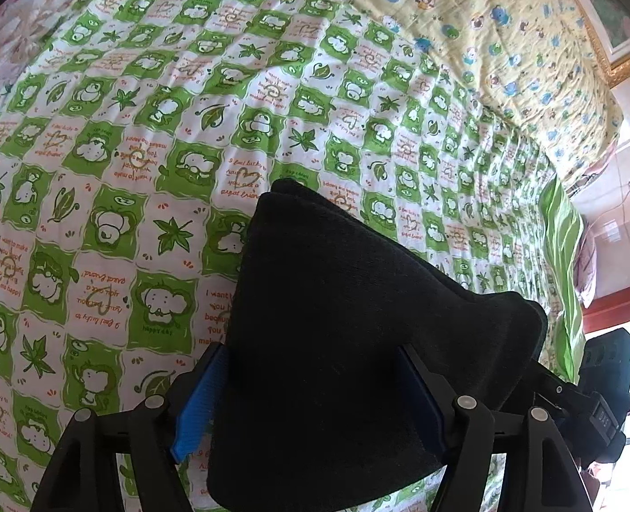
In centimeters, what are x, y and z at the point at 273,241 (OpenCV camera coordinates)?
(-1.8, -0.7, 11.8)

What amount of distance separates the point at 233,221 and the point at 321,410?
0.405 feet

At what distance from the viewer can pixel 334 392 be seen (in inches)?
4.10

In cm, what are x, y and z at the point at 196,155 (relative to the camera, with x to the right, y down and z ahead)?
(-8.1, -7.0, 16.8)

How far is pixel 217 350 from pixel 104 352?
76 mm

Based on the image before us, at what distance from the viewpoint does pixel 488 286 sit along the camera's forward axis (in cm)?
28.3

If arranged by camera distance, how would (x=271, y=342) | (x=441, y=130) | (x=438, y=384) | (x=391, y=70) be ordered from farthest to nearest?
(x=441, y=130)
(x=391, y=70)
(x=271, y=342)
(x=438, y=384)

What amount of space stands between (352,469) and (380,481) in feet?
0.07

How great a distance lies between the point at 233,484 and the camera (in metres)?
0.09

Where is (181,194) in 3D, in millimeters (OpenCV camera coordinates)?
(-85, -41, 158)

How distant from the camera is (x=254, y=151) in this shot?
0.19 m

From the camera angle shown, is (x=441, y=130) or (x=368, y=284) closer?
(x=368, y=284)

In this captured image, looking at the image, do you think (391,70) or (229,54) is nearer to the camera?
(229,54)

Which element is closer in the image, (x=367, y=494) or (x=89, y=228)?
(x=367, y=494)

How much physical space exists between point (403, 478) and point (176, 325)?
0.491 ft

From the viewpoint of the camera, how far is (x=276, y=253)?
11.7 cm

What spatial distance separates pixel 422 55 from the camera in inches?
10.76

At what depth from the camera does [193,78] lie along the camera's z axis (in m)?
0.17

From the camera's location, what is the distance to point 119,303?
122 mm

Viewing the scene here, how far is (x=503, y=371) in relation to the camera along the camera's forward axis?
132 mm

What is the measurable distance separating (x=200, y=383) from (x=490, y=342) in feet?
0.52

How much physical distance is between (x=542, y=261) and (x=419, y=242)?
0.39 m

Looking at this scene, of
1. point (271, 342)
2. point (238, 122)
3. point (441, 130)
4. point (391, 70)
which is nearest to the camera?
point (271, 342)
